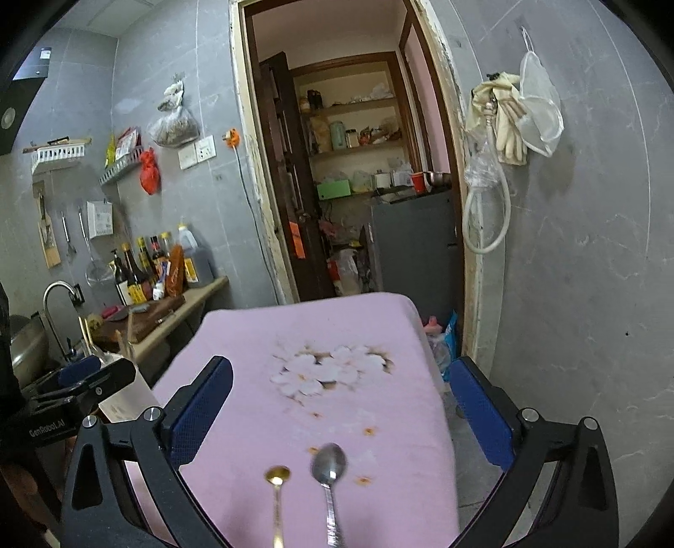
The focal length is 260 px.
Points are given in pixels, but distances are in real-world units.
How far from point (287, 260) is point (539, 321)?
891 mm

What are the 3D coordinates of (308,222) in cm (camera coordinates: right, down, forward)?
(-19.5, -39.5, 162.9)

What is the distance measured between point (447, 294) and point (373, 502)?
4.162 feet

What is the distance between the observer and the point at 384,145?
1.913 meters

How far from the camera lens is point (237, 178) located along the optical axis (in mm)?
816

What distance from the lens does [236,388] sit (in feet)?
1.197

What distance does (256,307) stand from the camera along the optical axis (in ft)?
3.285

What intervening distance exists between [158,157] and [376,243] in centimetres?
108.2

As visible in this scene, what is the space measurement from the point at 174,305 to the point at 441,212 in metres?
1.192

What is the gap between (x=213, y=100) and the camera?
694mm

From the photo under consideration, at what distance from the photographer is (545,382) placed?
0.548 meters

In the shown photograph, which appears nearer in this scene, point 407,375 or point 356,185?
point 407,375

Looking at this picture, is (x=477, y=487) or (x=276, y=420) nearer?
(x=276, y=420)

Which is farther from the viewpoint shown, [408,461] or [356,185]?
[356,185]

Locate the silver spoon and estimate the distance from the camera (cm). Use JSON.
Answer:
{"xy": [331, 476], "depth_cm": 20.6}

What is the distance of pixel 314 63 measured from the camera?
1.533 m

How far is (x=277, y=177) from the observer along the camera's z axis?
0.927 metres

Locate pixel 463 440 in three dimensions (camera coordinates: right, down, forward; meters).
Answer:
(0.515, 0.642, 0.834)
